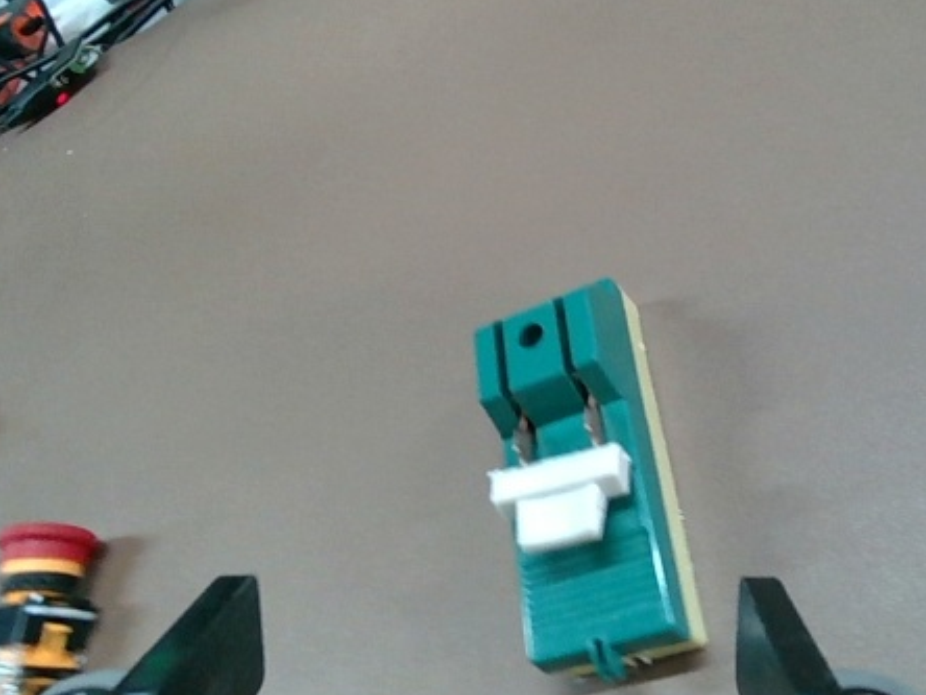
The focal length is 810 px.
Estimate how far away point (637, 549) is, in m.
0.220
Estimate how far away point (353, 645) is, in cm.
28.1
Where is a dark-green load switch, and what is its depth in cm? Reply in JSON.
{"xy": [587, 495], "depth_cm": 21.9}
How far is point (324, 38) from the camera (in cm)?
49.3
